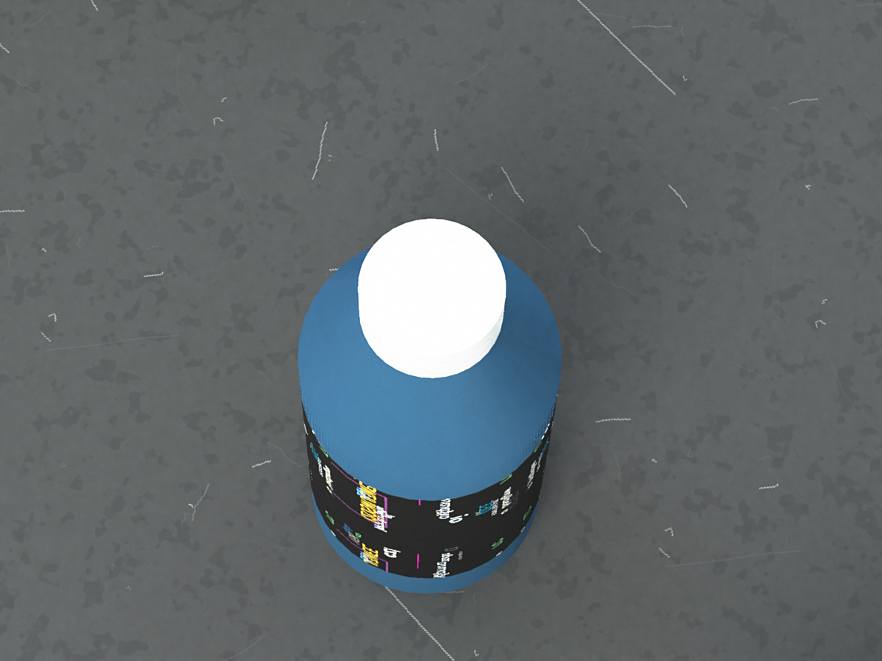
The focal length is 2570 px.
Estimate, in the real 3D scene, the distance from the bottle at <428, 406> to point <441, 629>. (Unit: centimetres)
11.5 centimetres.

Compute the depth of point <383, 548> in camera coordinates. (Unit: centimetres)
60.7 centimetres.

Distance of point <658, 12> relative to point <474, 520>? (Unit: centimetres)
17.9 centimetres.

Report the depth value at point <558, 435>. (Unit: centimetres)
65.5 centimetres.

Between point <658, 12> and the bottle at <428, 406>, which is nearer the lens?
The bottle at <428, 406>.

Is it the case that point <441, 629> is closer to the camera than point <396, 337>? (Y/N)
N.

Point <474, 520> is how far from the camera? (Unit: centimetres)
58.5 centimetres.

